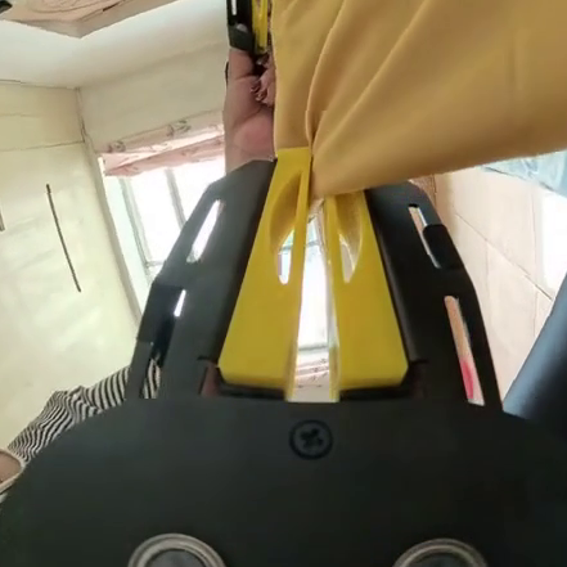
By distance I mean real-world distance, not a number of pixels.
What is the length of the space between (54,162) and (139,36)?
1.636 m

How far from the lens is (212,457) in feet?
0.178

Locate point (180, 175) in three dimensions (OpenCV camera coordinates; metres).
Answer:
(-1.145, -1.125, 3.728)

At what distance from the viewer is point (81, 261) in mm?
3654

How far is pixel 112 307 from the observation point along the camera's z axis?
4.094 m

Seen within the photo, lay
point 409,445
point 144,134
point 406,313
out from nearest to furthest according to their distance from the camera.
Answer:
point 409,445
point 406,313
point 144,134

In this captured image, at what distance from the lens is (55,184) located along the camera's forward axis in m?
3.223

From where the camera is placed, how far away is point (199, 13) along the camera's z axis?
2167 mm

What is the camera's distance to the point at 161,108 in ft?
10.641

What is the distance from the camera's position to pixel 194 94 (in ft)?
10.355

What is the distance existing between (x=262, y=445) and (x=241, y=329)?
0.025 meters

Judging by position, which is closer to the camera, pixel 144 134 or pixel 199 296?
pixel 199 296

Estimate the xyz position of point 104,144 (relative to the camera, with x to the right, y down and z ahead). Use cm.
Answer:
(-198.4, -137.1, 345.1)

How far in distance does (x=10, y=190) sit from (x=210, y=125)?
204.5cm

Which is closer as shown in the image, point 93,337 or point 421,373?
point 421,373

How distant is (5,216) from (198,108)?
7.045 feet

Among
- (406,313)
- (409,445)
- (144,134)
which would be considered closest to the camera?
(409,445)

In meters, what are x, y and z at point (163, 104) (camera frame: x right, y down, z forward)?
(-1.265, -1.728, 3.225)

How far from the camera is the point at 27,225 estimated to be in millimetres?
2980

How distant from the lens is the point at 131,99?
322.8 cm

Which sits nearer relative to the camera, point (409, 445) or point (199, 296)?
point (409, 445)

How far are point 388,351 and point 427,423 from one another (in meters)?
0.018

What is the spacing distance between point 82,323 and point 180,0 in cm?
332.7
